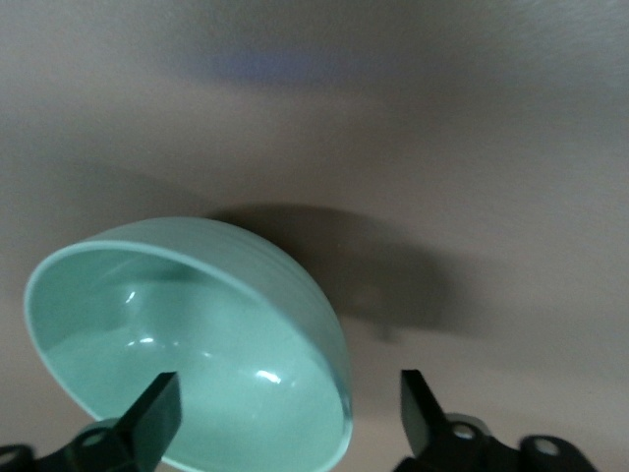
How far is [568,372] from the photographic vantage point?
16.1cm

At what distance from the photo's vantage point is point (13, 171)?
0.182 meters

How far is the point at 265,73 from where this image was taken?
0.127 metres

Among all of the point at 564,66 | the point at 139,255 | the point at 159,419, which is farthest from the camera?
the point at 139,255

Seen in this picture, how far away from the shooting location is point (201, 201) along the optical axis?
6.44 inches

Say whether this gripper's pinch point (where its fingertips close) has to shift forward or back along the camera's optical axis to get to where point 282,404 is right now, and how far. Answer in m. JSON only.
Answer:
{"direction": "forward", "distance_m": 0.023}

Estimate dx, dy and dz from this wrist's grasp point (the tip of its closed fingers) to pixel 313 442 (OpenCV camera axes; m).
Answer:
(0.009, 0.030, 0.001)

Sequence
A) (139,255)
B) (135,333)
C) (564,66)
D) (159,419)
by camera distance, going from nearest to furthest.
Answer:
(564,66) → (159,419) → (139,255) → (135,333)

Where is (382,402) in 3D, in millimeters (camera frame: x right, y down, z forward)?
(35, 89, 204)

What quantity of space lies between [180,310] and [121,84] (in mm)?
108

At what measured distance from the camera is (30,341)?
0.268 meters

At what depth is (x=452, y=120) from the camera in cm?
12.0

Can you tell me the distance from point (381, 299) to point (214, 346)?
0.303ft

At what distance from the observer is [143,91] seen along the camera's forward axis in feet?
0.466

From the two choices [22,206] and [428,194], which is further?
[22,206]

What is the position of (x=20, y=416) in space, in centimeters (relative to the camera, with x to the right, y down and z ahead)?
(-26.4, 15.9, 33.5)

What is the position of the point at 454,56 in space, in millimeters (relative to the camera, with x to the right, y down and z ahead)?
(40, -53, 110)

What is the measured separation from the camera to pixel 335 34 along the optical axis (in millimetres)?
116

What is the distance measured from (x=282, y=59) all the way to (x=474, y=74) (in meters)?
0.059

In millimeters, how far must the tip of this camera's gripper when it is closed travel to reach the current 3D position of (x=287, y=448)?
39

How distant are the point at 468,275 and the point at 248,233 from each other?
0.087 metres

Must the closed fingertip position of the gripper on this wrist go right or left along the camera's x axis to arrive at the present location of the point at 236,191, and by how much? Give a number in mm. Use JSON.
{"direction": "left", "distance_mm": 22}

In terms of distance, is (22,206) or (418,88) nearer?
(418,88)

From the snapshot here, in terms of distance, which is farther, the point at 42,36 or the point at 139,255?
the point at 139,255

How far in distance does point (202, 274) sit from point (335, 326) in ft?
0.249

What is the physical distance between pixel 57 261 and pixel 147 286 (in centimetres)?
5.7

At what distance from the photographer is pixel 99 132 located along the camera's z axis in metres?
0.157
